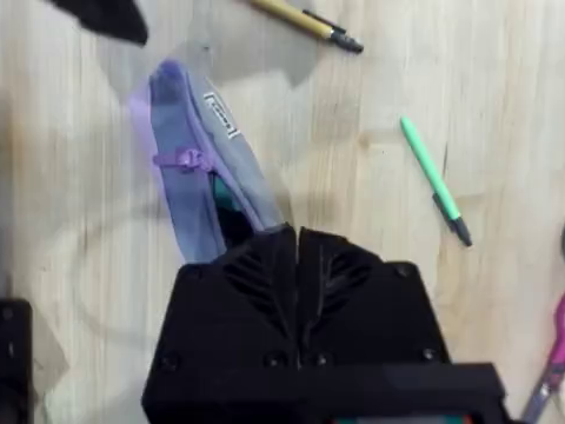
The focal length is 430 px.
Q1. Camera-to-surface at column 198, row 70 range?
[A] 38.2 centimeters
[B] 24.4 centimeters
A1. A

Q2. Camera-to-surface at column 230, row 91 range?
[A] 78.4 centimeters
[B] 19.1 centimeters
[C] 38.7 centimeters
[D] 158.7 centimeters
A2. C

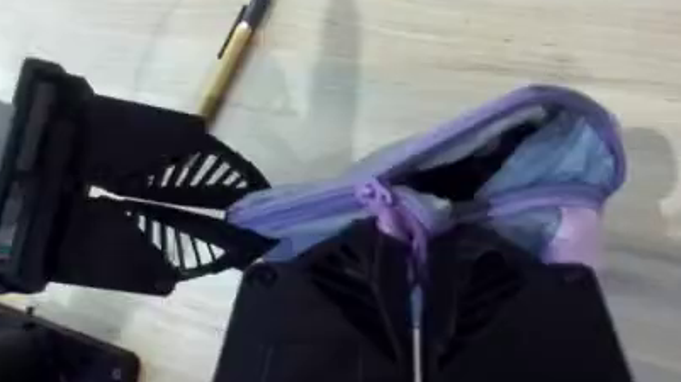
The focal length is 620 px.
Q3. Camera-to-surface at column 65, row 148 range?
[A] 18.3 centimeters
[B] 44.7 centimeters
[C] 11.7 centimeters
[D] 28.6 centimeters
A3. D

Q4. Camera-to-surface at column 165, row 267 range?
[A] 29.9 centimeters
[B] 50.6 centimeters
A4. A

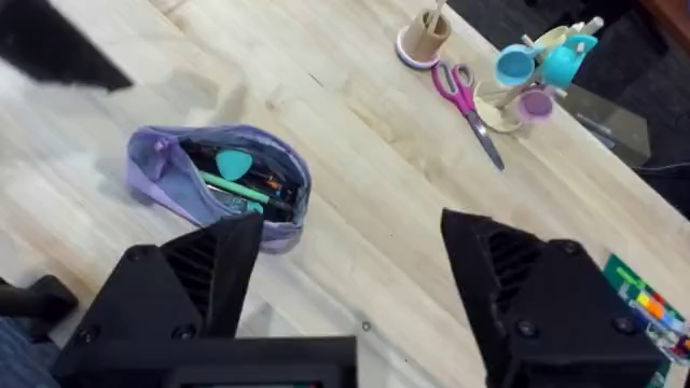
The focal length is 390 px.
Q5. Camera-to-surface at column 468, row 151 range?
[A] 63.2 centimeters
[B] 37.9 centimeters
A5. A

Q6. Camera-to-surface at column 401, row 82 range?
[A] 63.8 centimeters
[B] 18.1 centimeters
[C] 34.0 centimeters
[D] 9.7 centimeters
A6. A

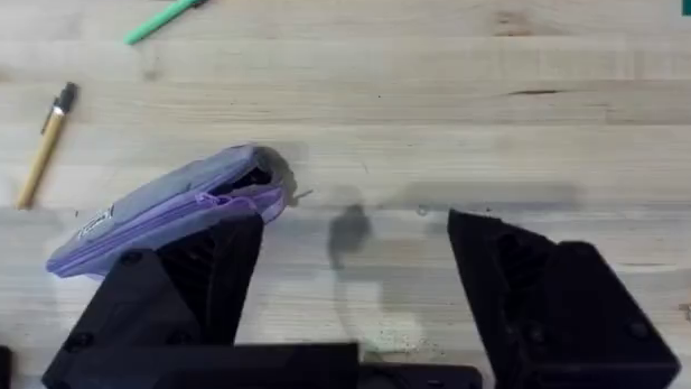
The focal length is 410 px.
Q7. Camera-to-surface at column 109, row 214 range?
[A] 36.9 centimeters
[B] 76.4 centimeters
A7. A

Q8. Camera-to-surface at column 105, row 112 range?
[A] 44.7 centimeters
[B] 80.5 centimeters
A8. A

